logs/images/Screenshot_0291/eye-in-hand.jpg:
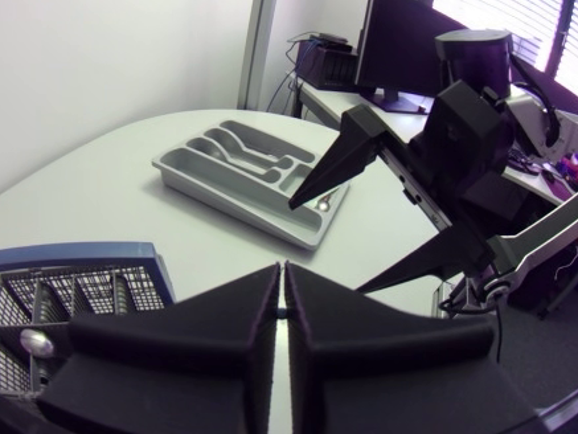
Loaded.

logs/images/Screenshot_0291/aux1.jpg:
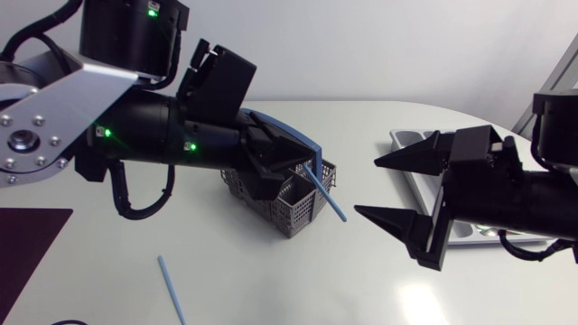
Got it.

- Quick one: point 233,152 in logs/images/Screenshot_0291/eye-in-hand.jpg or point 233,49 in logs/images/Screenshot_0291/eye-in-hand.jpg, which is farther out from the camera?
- Point 233,49 in logs/images/Screenshot_0291/eye-in-hand.jpg is more distant.
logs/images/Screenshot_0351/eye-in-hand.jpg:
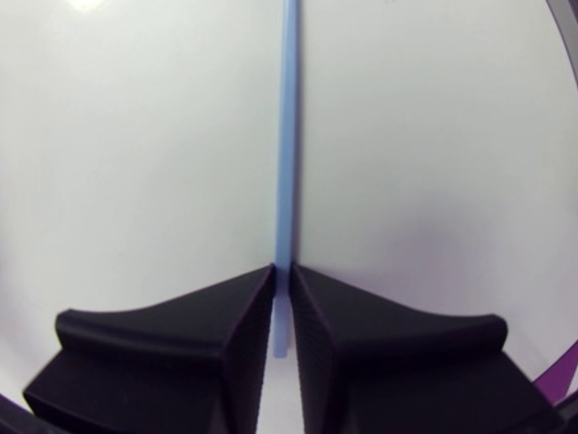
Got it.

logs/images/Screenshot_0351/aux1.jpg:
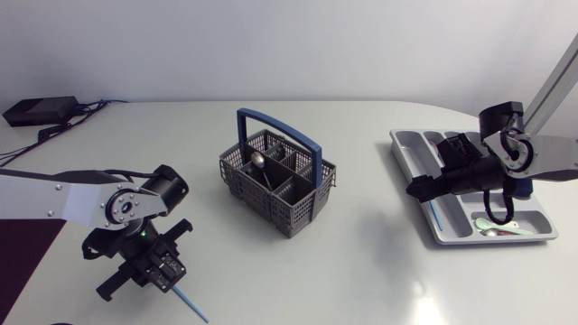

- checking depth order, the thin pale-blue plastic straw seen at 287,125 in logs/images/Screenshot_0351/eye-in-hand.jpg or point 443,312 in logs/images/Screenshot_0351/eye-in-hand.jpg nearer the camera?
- It's the thin pale-blue plastic straw seen at 287,125 in logs/images/Screenshot_0351/eye-in-hand.jpg.
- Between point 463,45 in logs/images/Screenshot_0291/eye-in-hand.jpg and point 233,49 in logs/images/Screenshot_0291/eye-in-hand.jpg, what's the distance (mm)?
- I get 1164 millimetres.
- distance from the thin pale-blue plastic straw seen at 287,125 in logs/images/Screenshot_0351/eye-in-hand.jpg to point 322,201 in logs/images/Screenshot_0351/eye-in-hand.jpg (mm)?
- 30 millimetres
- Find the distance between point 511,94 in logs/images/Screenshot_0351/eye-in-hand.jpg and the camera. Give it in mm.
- About 91 millimetres from the camera.
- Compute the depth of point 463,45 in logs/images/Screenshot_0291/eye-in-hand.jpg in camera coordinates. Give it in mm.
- 164 millimetres, roughly.
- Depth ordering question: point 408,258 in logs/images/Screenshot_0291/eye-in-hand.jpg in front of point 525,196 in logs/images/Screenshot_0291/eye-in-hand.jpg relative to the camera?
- yes
